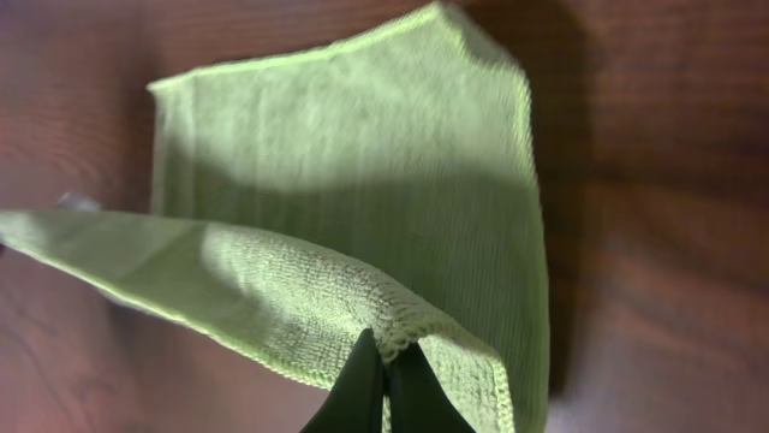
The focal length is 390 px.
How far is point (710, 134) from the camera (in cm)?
12.0
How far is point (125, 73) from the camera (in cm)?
33.4
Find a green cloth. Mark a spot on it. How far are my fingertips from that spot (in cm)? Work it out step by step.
Where the fingertips would meet: pixel (380, 358), depth ≈ 9.5 cm
Green cloth: pixel (349, 144), depth ≈ 19.9 cm
Forward = object depth - fingertip depth = 19.9 - 9.5 = 10.4 cm
Right of the fingertips ≈ -1.6 cm
Down from the fingertips ≈ -7.0 cm
Straight-line distance = √(forward² + right² + down²) = √(10.4² + (-1.6)² + (-7.0)²) = 12.6 cm
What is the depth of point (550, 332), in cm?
14.6
